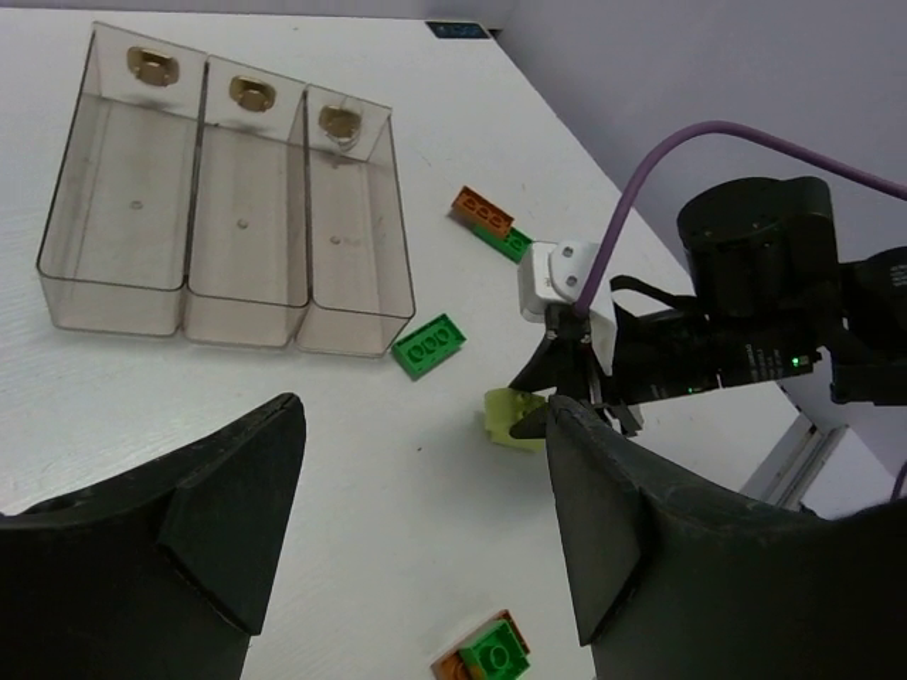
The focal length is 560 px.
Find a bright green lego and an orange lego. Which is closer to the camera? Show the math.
Bright green lego: at (440, 339), depth ≈ 47.7 cm
Orange lego: at (471, 206), depth ≈ 56.6 cm
Comparison: 47.7 < 56.6
Answer: bright green lego
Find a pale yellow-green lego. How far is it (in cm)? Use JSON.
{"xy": [508, 404], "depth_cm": 44.0}
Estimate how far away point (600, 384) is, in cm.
33.1
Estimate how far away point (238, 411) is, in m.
0.383
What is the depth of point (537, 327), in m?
0.553
